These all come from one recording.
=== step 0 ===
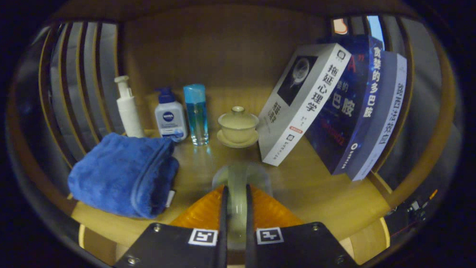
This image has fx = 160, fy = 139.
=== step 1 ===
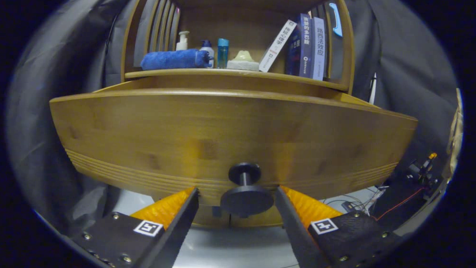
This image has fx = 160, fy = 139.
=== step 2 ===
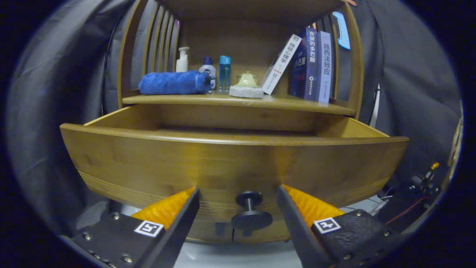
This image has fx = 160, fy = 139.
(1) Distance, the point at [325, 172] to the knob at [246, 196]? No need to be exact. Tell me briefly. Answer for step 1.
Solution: Estimated: 9cm.
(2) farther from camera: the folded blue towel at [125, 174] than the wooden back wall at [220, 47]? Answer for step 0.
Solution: No
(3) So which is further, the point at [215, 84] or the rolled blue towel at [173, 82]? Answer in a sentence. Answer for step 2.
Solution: I think the point at [215, 84].
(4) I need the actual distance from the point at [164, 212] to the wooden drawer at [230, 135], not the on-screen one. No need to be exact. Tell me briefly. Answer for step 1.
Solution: Close to 8cm.
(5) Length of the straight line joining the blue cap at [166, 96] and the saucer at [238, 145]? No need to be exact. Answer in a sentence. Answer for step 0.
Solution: It's about 18cm.
